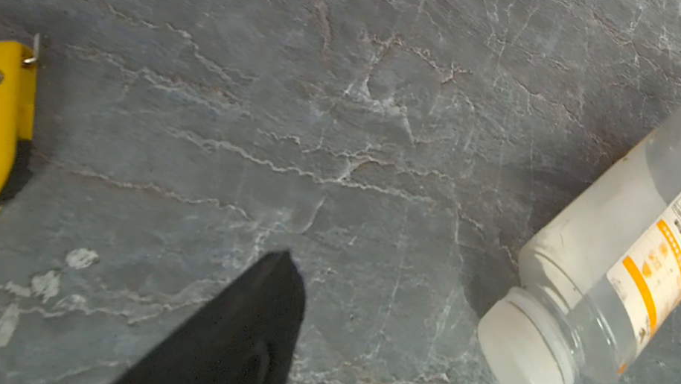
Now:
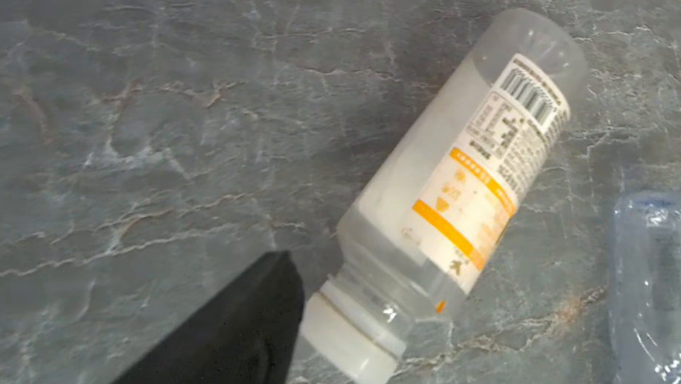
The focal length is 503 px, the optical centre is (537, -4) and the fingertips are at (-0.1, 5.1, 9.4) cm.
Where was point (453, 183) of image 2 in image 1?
[657, 253]
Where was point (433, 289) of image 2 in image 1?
[622, 349]
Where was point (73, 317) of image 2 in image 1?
[298, 228]
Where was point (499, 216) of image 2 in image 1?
[675, 302]
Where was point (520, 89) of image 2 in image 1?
out of view
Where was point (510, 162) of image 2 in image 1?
out of view
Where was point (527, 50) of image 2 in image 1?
out of view
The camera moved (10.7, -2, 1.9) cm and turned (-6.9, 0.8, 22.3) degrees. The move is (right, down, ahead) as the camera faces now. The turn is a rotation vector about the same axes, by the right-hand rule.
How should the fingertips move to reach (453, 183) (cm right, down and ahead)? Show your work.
In image 1: (657, 253)
Lens distortion: small
Without the rotation = (657, 253) rotated by (6.9, -0.8, -22.3) degrees = (717, 122)
Shift in x = 717 − 453 = 264 px
Pixels from centre = 717 − 537 = 180 px
Depth = (focal length × move right − pixels from centre × move ahead) ÷ shift = (503 × 10.7 − 180 × 1.9) ÷ 264 = (5382.1 − 342) ÷ 264 = 5040.1 ÷ 264 = 19.1 cm
Right of the camera ≈ -3.2 cm
Down from the camera ≈ 6.6 cm
Offset = (right, down, depth) − fingertips = (-3.2, 6.6, 19.1) − (-0.1, 5.1, 9.4) = (-3.1, 1.5, 9.7) cm
Between the fingers? no
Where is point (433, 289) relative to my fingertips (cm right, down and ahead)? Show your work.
In image 1: (622, 349)
Lens distortion: small
Without the rotation = (622, 349) rotated by (6.9, -0.8, -22.3) degrees = (717, 214)
Shift in x = 717 − 433 = 284 px
Pixels from centre = 717 − 537 = 180 px
Depth = (focal length × move right − pixels from centre × move ahead) ÷ shift = (503 × 10.7 − 180 × 1.9) ÷ 284 = (5382.1 − 342) ÷ 284 = 5040.1 ÷ 284 = 17.7 cm
Right of the camera ≈ -3.7 cm
Down from the camera ≈ 9.6 cm
Offset = (right, down, depth) − fingertips = (-3.7, 9.6, 17.7) − (-0.1, 5.1, 9.4) = (-3.6, 4.5, 8.3) cm
Between the fingers? no
